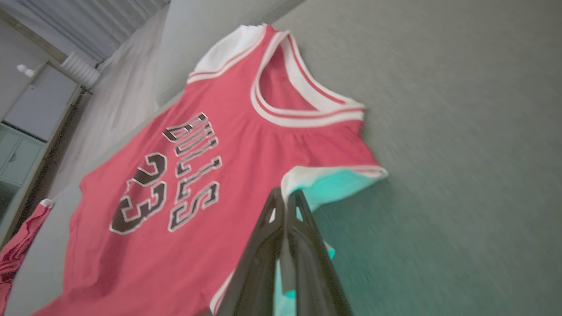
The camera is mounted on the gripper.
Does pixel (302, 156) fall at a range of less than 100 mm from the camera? No.
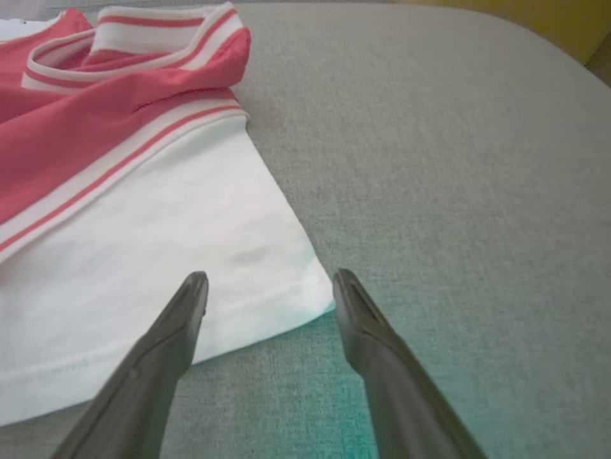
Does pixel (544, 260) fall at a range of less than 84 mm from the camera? No.
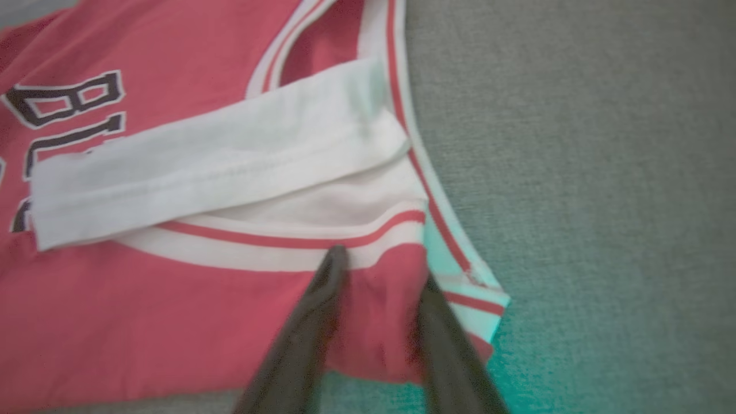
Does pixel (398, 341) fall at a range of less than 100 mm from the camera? Yes.
